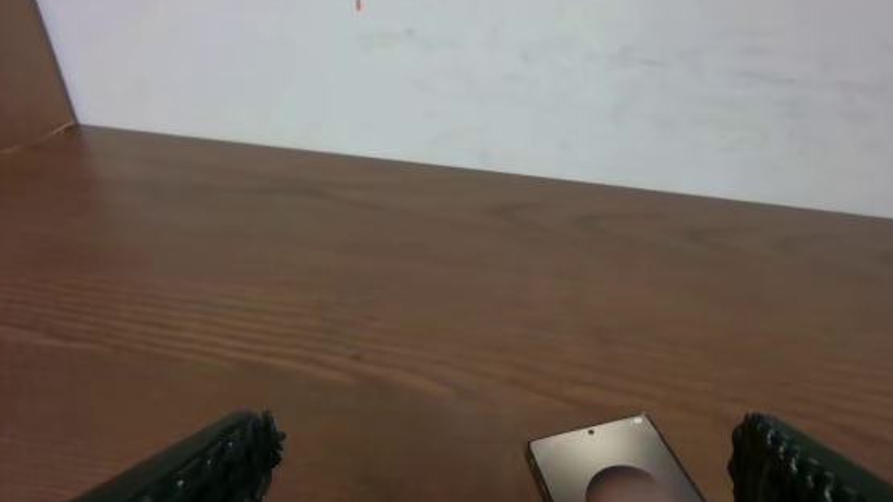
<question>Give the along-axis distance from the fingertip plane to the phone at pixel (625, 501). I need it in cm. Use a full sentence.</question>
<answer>The fingertips would draw even with the phone at pixel (625, 501) after a forward move of 10.7 centimeters.</answer>
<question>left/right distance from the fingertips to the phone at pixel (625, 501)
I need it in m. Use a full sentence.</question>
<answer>The left-right offset of the phone at pixel (625, 501) with respect to the end effector is 0.059 meters to the right.</answer>
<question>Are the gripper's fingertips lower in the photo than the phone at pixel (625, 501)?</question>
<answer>No.</answer>
